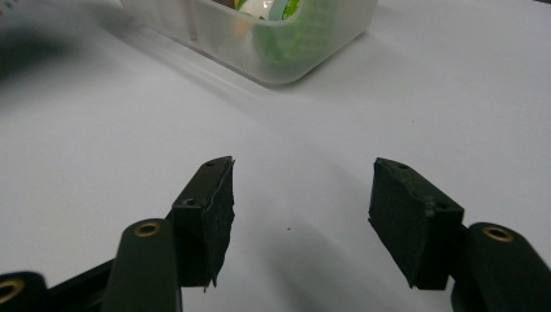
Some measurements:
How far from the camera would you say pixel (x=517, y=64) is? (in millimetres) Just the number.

213

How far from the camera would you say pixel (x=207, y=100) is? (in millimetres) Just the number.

196

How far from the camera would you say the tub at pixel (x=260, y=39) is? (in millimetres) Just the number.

171

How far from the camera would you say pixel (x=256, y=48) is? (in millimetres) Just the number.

178

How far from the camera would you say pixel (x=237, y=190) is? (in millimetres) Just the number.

147

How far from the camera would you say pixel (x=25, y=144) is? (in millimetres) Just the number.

176

